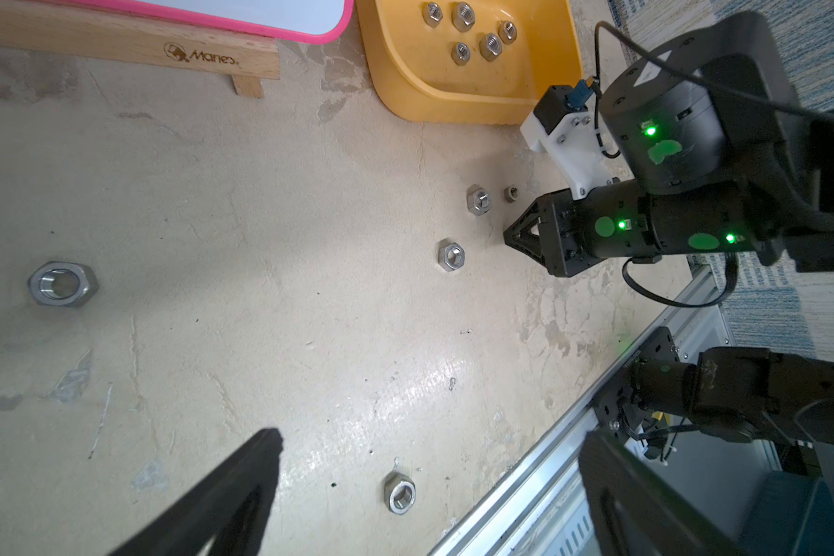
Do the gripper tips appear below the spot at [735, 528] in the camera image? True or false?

false

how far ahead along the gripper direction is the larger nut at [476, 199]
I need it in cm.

26.8 cm

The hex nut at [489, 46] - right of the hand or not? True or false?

true

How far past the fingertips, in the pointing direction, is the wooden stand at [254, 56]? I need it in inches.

6.7 in

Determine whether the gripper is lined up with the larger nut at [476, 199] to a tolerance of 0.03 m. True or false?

false

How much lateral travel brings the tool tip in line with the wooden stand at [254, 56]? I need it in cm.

11.3 cm left

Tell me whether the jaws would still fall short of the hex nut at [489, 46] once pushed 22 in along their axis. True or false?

false

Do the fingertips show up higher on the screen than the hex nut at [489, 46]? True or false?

false

